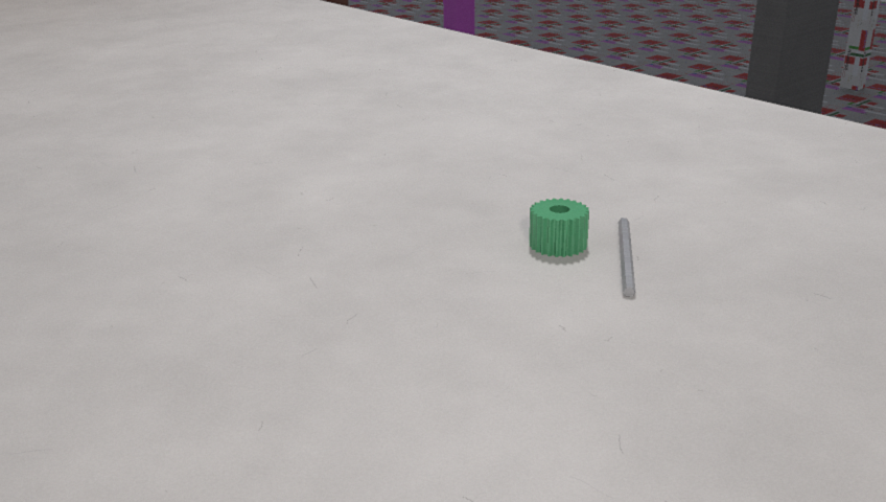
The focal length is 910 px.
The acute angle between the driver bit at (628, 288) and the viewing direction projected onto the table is 9 deg.
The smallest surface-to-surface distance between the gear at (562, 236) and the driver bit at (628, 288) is 1 cm.
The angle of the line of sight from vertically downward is 65 deg.
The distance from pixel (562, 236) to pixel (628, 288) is 4 cm.
